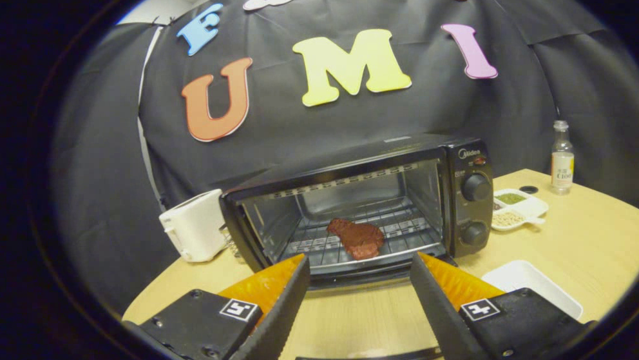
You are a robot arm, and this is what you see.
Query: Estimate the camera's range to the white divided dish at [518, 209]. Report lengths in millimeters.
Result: 247 millimeters.
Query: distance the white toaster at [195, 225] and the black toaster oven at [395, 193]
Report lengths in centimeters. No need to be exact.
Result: 47 centimeters.
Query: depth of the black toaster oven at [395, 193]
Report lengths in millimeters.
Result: 402 millimeters.
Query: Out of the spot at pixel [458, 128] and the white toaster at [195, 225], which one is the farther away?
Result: The spot at pixel [458, 128].
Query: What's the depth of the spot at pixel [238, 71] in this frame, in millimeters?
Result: 585 millimeters.
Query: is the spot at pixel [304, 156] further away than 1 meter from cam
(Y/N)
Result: N.
